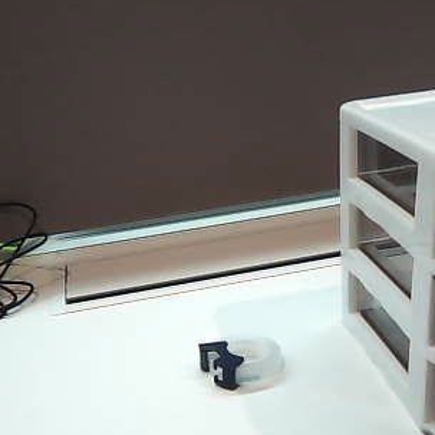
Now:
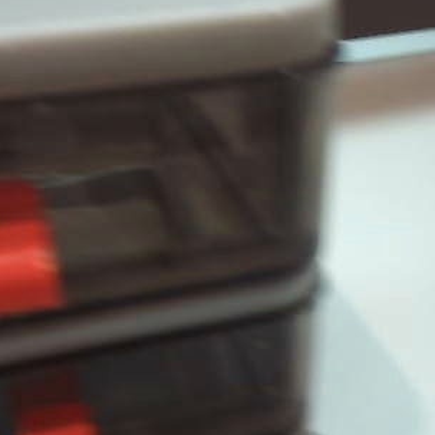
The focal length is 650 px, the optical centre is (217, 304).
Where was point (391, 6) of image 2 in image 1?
out of view
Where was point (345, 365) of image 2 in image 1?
out of view
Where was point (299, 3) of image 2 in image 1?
out of view
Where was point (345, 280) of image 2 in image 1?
out of view
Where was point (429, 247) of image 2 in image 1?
out of view
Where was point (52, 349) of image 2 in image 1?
out of view
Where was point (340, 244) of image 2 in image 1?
out of view
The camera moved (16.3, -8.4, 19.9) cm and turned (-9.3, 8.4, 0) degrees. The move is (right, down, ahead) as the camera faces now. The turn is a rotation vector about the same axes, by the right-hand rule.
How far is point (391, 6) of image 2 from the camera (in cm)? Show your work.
In image 1: out of view, so can't triangulate
Estimated depth ≈ 53.0 cm
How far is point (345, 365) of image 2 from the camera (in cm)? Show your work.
In image 1: out of view, so can't triangulate
Estimated depth ≈ 27.4 cm
